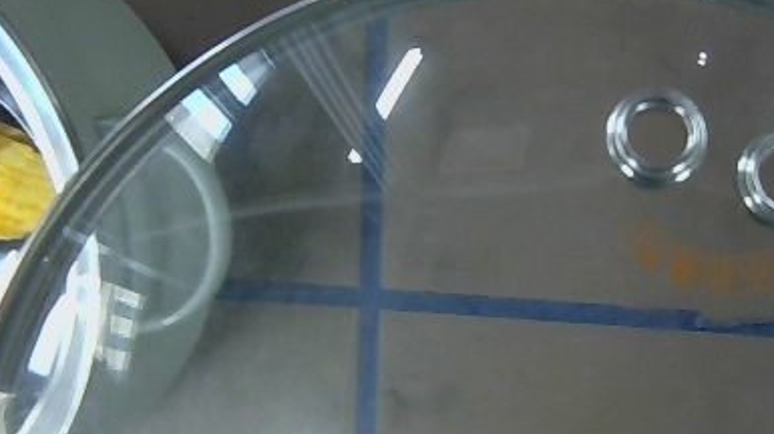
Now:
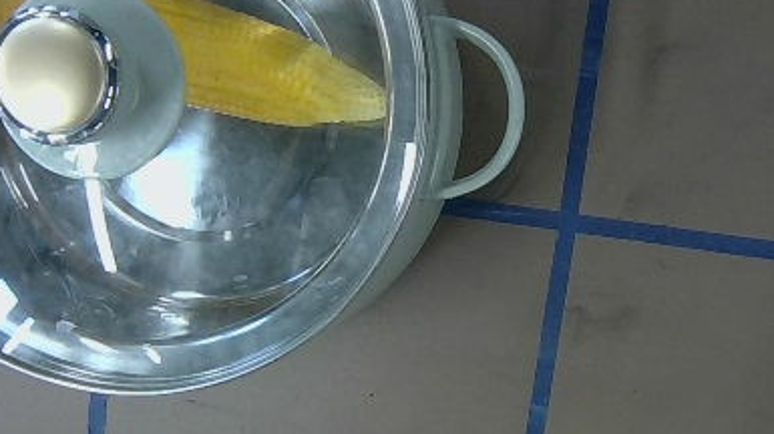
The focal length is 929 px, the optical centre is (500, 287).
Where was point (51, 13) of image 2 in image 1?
out of view
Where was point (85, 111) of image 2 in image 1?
out of view
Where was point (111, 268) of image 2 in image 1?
out of view
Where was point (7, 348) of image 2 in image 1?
out of view
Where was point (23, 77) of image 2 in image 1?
out of view
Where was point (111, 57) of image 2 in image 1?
out of view
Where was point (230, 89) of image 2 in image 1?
out of view
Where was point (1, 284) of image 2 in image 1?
out of view
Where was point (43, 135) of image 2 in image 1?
out of view
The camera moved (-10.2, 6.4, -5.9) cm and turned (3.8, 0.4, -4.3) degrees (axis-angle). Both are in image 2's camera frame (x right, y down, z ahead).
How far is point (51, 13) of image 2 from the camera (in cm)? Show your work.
Match in image 1: out of view, so can't triangulate
Estimated depth ≈ 29.8 cm
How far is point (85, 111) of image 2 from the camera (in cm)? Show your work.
Match in image 1: out of view, so can't triangulate
Estimated depth ≈ 29.9 cm
